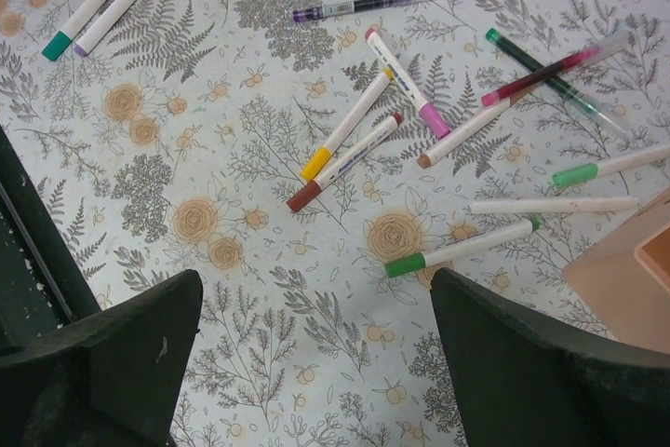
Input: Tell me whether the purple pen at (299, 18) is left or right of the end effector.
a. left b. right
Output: a.
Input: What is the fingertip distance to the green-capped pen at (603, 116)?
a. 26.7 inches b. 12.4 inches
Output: b.
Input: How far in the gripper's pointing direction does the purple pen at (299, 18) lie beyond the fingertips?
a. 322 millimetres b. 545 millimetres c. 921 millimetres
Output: a.
